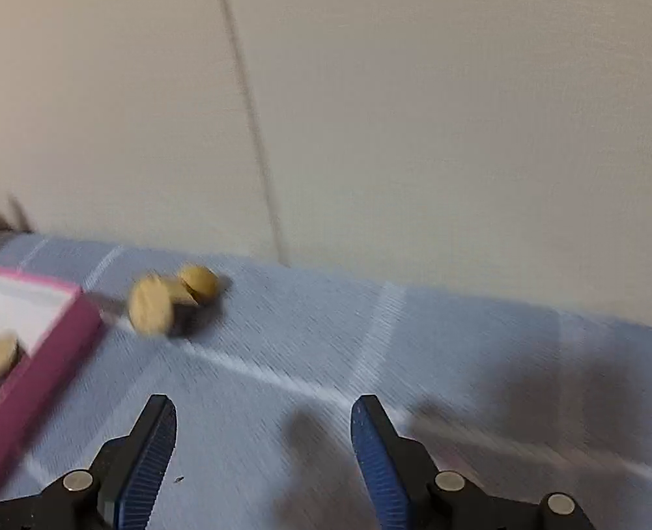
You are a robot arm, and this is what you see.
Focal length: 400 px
range to pixel 72,134 = 251 mm.
distance camera to pixel 203,53 = 187 mm.
distance to pixel 237,150 minus distance to pixel 419,21 = 75 mm.
depth of pixel 332,189 = 221 mm.
